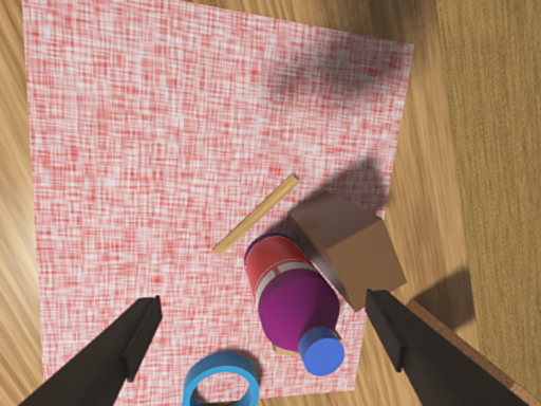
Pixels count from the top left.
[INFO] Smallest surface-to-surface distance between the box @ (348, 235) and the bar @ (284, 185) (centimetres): 1.8
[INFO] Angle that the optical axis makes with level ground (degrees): 73
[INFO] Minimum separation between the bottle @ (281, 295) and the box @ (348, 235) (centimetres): 0.7
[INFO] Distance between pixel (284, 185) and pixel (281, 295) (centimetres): 14.2
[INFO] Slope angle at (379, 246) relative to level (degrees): 0
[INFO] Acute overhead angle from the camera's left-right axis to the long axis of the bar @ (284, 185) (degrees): 42
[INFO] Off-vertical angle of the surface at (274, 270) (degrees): 0
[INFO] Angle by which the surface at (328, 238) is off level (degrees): 90
